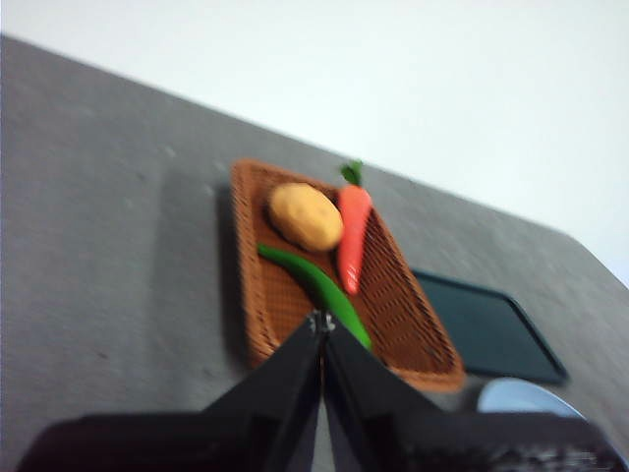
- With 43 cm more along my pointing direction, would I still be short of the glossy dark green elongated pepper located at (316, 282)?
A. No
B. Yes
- A.
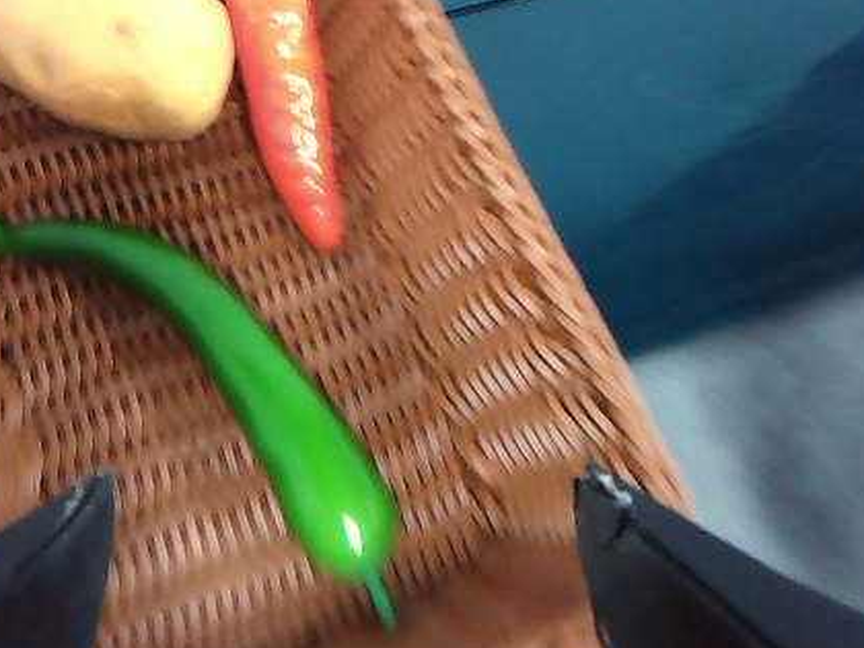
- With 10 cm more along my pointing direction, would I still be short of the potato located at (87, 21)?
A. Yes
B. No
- A.
